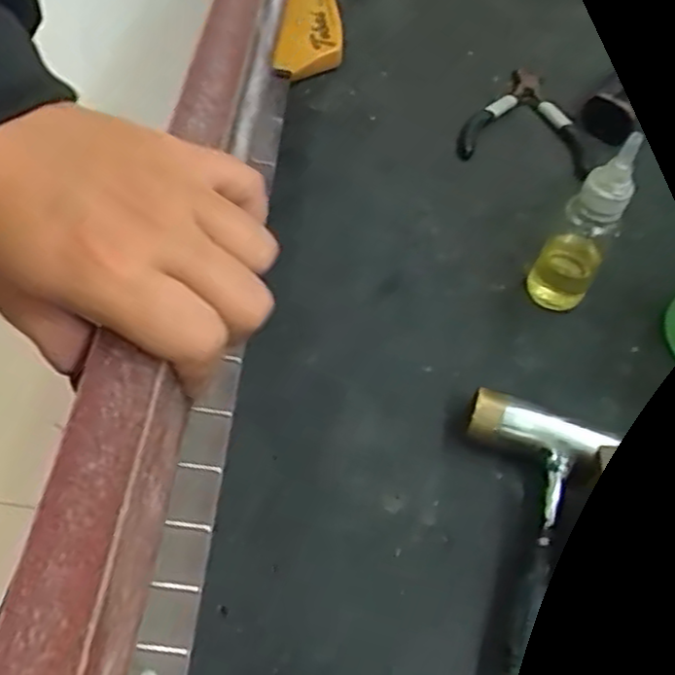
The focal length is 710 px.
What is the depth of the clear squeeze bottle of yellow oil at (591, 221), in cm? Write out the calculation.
Edges: (641, 132), (541, 307)
Real size ≈ 9.3 cm
Apparent size = sqrt((641 - 541)^2 + (307 - 132)^2) = 202 px
Depth = focal length * real size / apparent size = 710 * 9.3 / 202 = 32.7 cm
